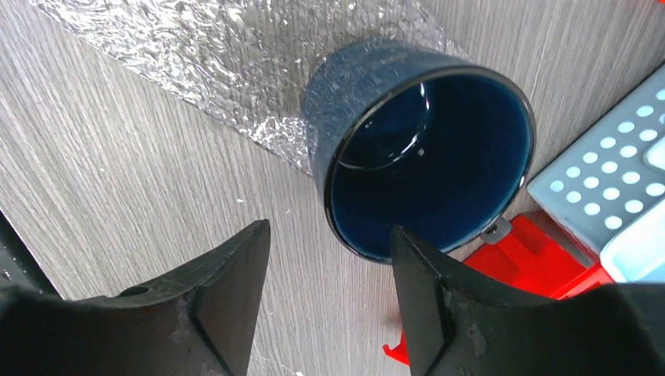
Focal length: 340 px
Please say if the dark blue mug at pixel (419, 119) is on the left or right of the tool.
right
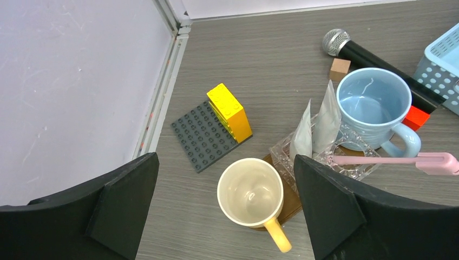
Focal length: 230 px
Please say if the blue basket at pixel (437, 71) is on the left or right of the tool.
right
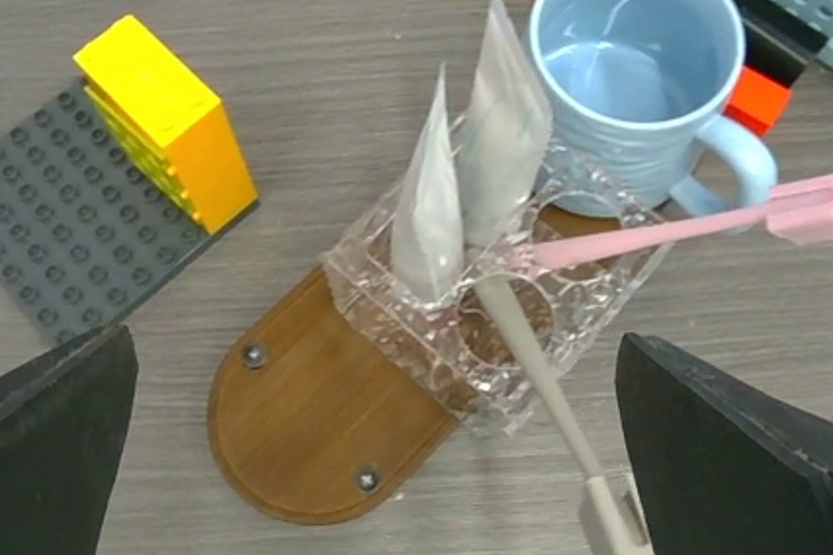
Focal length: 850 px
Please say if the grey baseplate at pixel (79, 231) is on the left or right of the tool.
left
